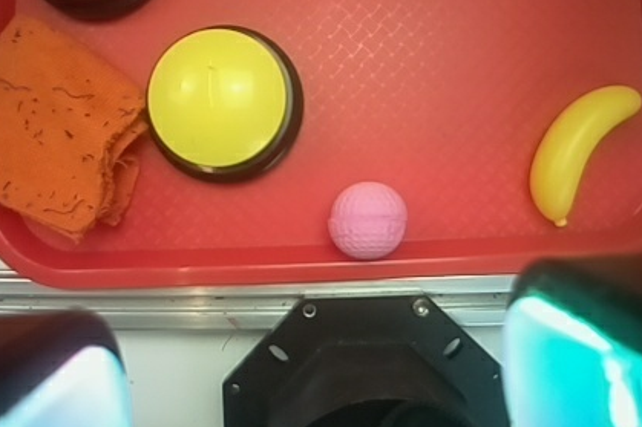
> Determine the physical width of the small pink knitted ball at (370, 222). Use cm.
4.0 centimeters
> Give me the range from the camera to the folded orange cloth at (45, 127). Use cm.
Looks like 25.1 centimeters.
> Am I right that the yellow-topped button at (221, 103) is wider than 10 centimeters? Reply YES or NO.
NO
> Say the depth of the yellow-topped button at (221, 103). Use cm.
The depth is 24.9 centimeters.
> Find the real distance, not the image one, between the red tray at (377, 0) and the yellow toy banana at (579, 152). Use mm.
~140 millimeters
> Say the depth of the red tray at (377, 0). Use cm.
29.1 centimeters from the camera.
